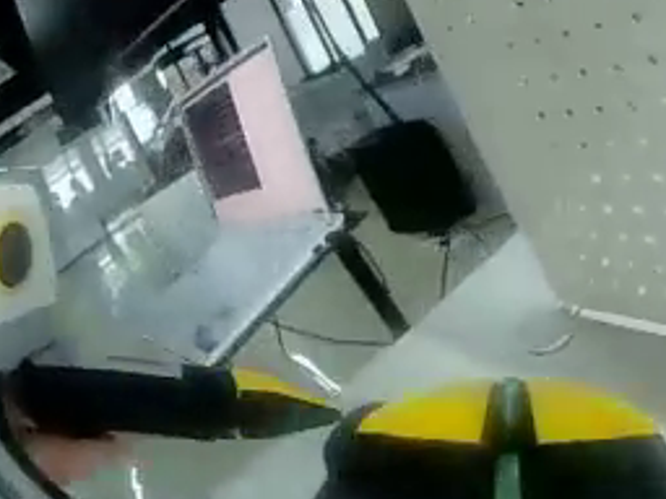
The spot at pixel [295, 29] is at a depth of 20.9 ft.
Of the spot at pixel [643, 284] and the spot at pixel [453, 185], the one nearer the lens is the spot at pixel [643, 284].
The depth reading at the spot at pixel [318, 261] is 2.3 ft.
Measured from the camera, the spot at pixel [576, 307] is 1.5 ft away.
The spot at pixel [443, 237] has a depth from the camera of 9.2 ft.
